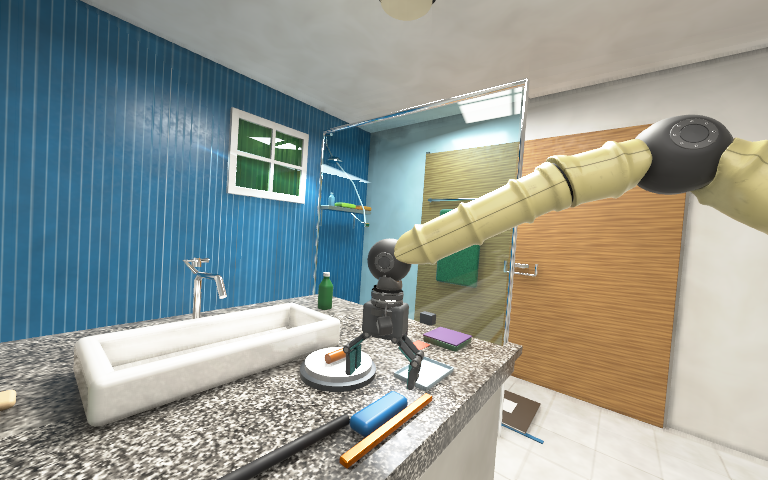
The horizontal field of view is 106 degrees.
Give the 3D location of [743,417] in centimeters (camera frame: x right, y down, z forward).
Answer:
(227.6, 112.4, 184.6)

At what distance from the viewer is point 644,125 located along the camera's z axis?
6.981 ft

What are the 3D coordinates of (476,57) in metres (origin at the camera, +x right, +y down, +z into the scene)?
(0.673, -1.328, 2.122)

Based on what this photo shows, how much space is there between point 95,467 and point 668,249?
2.910 meters

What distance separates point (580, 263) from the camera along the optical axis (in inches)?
92.76

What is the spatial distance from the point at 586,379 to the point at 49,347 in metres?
3.056

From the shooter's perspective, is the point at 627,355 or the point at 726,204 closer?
the point at 726,204

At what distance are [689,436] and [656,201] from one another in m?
1.611

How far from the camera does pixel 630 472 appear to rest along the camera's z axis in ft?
5.312

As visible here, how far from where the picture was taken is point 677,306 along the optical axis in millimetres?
2025

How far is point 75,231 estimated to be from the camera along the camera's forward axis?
1.876 m

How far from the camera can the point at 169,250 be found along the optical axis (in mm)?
2273

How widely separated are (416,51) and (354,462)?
7.821 ft

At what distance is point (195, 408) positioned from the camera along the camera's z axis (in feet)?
1.923

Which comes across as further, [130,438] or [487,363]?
[487,363]

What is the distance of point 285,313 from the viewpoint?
1.052 metres

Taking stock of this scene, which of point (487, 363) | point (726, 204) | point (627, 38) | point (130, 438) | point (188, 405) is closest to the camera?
point (726, 204)

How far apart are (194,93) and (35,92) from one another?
86.9 cm

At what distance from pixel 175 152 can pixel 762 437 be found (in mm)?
4402

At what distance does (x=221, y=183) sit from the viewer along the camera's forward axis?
2.528 meters

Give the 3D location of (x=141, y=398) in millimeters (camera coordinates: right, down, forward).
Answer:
(-459, 300, 551)

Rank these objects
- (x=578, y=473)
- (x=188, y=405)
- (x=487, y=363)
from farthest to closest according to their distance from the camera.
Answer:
(x=578, y=473), (x=487, y=363), (x=188, y=405)

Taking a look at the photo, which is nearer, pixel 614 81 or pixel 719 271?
pixel 719 271
